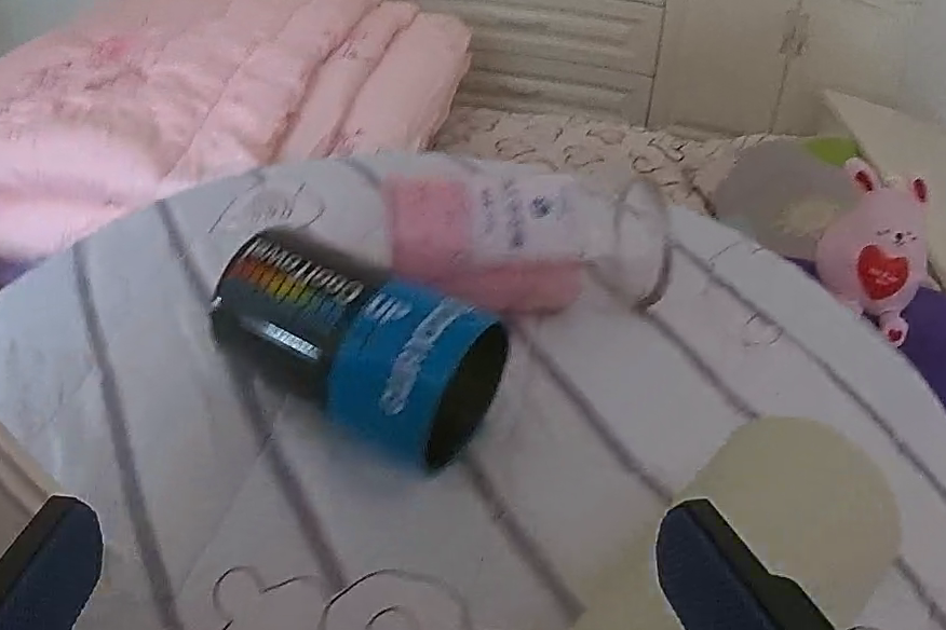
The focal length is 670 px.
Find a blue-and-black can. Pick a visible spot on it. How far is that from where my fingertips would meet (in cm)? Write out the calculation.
Where the fingertips would meet: at (380, 501), depth ≈ 12.9 cm
Blue-and-black can: at (402, 363), depth ≈ 22.5 cm
Forward = object depth - fingertip depth = 22.5 - 12.9 = 9.6 cm
Right of the fingertips ≈ 0.8 cm
Down from the fingertips ≈ -2.1 cm
Total distance = √(forward² + right² + down²) = √(9.6² + 0.8² + (-2.1)²) = 9.9 cm
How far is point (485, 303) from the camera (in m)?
0.296
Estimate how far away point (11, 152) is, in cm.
85.2
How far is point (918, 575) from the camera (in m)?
0.189
